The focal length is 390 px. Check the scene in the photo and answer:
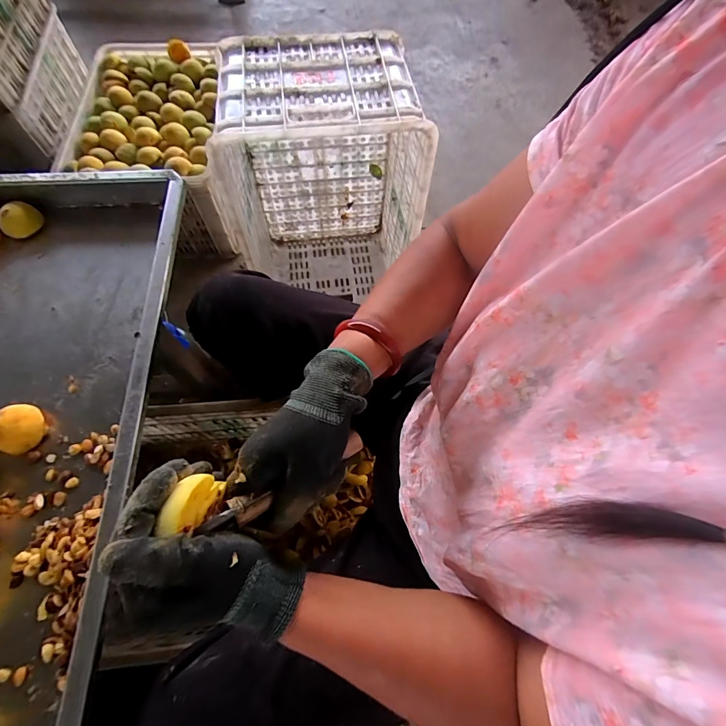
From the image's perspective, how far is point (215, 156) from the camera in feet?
1.874

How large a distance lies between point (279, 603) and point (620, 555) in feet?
0.658

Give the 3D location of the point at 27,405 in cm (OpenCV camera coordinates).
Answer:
(-42.8, 5.5, 49.4)

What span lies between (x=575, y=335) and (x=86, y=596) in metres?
0.508

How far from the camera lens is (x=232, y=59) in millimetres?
643

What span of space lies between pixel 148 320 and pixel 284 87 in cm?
42.6

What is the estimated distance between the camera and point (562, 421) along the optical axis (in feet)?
0.788

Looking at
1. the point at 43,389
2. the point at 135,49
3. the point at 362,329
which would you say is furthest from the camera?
the point at 135,49

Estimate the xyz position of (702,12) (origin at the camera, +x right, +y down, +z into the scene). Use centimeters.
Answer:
(15.7, -16.2, 18.0)

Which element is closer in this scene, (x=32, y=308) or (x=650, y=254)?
(x=650, y=254)

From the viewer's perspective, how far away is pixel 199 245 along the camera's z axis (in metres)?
1.031

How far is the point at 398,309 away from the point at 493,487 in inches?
6.42

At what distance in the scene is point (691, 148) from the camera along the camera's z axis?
182 millimetres

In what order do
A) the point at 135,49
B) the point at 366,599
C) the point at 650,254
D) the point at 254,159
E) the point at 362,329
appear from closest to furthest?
1. the point at 650,254
2. the point at 366,599
3. the point at 362,329
4. the point at 254,159
5. the point at 135,49

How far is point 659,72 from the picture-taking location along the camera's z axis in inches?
7.43

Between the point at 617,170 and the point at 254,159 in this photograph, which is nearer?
the point at 617,170

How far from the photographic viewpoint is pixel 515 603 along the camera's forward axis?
0.268 meters

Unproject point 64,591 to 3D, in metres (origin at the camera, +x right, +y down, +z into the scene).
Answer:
(-0.316, 0.242, 0.411)

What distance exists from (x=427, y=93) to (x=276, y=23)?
26.90 inches

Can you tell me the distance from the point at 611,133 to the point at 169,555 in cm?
33.5

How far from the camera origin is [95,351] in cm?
54.5

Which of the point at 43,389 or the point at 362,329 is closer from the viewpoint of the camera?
the point at 362,329

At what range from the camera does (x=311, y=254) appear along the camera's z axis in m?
1.082
